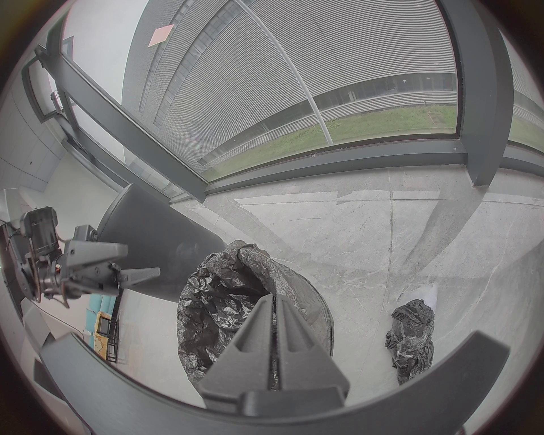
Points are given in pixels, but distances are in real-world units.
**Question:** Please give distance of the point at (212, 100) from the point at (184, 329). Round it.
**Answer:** about 71 centimeters

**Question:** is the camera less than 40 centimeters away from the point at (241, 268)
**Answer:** yes

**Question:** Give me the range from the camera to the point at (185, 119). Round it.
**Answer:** about 58 centimeters

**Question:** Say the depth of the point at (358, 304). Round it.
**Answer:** about 27 centimeters

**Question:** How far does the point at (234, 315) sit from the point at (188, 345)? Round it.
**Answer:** about 10 centimeters

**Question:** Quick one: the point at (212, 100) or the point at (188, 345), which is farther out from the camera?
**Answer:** the point at (212, 100)

